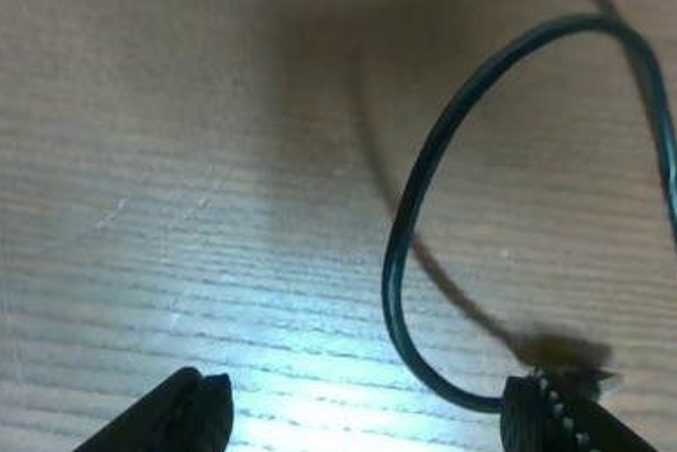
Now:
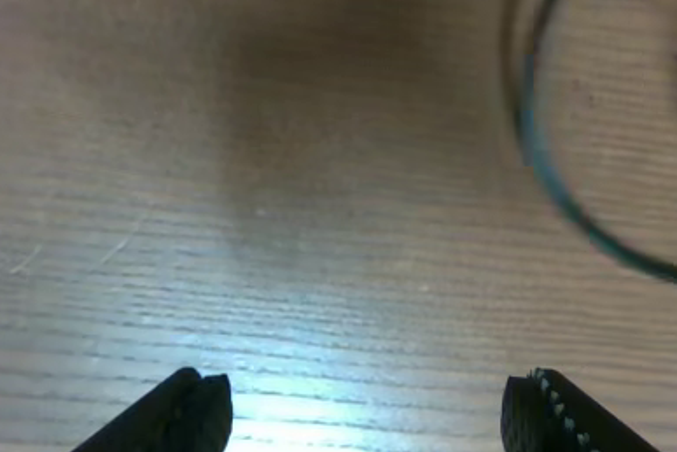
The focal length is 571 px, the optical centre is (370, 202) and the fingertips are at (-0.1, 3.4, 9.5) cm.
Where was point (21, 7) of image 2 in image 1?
out of view
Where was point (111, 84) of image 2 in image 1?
[192, 41]
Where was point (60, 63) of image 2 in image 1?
[142, 19]
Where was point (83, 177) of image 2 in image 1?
[164, 134]
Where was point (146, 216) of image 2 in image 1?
[225, 173]
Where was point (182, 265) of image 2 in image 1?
[261, 224]
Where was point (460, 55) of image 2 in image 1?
[546, 9]
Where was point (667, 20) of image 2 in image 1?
out of view
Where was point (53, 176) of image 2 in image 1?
[136, 132]
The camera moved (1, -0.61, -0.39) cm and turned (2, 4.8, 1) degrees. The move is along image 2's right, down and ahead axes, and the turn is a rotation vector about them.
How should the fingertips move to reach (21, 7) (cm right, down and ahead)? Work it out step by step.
Same point in image 1: out of view, so can't triangulate
Estimated depth ≈ 16.3 cm
Right of the camera = (x − centre x) × depth / focal length = (21 − 370) × 16.3 / 571 = -10.0 cm
Down from the camera = (y − centre y) × depth / focal length = (7 − 202) × 16.3 / 571 = -5.6 cm
From the fingertips = (right, down, depth) − fingertips = (-10.0, -5.6, 16.3) − (-0.1, 3.4, 9.5) = (-9.9, -9.0, 6.8) cm
Between the fingers? no
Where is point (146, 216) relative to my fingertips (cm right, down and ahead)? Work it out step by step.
Same point in image 1: (225, 173)
Lens distortion: small
Corrected for the turn = (225, 173) rotated by (-2, -4.8, -1) degrees = (173, 196)
Parallax in x = 173 − 146 = 27 px
Pixels from centre = 173 − 370 = -197 px
Depth = (focal length × move right − pixels from centre × move ahead) / parallax = (571 × 1 − (-197) × (-0.39)) / 27 = (571 − 76.83) / 27 = 494.17 / 27 = 18.3 cm
Right of the camera = (x − centre x) × depth / focal length = (146 − 370) × 18.3 / 571 = -7.2 cm
Down from the camera = (y − centre y) × depth / focal length = (216 − 202) × 18.3 / 571 = 0.4 cm
From the fingertips = (right, down, depth) − fingertips = (-7.2, 0.4, 18.3) − (-0.1, 3.4, 9.5) = (-7.1, -3.0, 8.8) cm
Between the fingers? no
